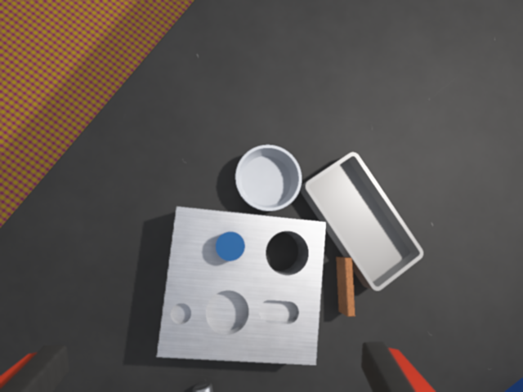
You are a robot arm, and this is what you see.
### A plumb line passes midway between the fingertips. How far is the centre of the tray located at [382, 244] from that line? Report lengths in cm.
16.3 cm.

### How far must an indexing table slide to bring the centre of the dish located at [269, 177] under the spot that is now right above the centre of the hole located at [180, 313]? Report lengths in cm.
15.4 cm.

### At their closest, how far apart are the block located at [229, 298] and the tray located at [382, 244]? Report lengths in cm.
0.8 cm.

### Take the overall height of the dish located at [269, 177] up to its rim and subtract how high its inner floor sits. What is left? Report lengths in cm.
1.8 cm.

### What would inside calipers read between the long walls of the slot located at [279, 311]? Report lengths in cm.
2.1 cm.

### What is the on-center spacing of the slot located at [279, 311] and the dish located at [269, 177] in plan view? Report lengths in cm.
13.1 cm.

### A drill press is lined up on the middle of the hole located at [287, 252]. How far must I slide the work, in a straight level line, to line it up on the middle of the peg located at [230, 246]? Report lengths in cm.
5.6 cm.

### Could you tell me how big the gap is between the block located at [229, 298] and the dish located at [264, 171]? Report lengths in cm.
0.7 cm.

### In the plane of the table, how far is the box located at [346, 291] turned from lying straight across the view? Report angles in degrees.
89 deg.

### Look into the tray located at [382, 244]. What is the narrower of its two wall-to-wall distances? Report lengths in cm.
6.3 cm.

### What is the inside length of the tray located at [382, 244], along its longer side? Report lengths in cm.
12.9 cm.

